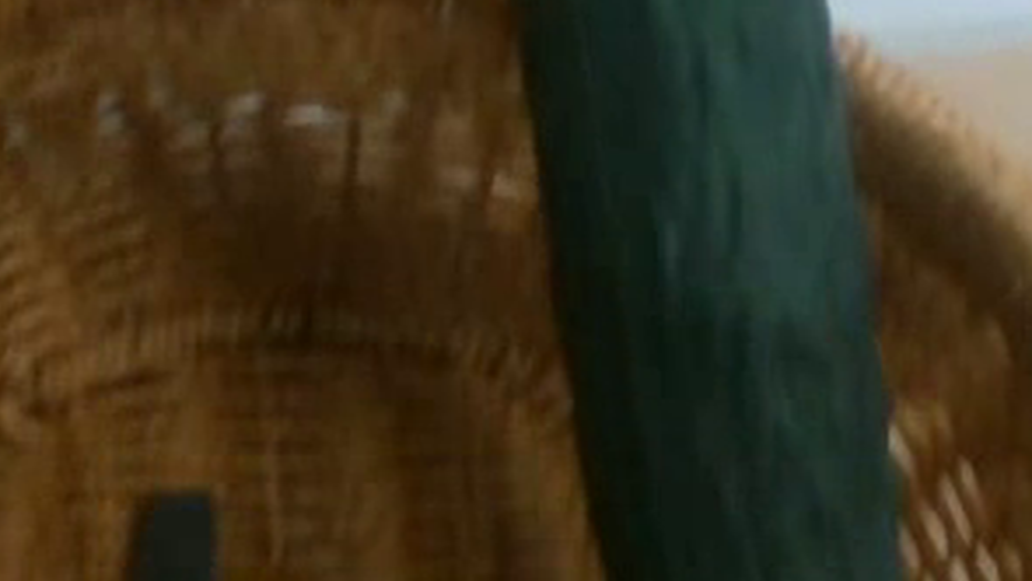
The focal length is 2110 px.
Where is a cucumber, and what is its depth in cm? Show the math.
Location: (683, 71)
Edge pixels: (538, 139), (843, 96)
Size in the image = sqrt((843 - 538)**2 + (139 - 96)**2) = 308 px
True size ~ 3.6 cm
Depth = focal length * true size / size in the image = 2110 * 3.6 / 308 = 24.7 cm
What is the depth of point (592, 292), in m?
0.249
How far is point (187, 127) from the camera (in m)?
0.333
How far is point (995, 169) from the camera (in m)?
0.272
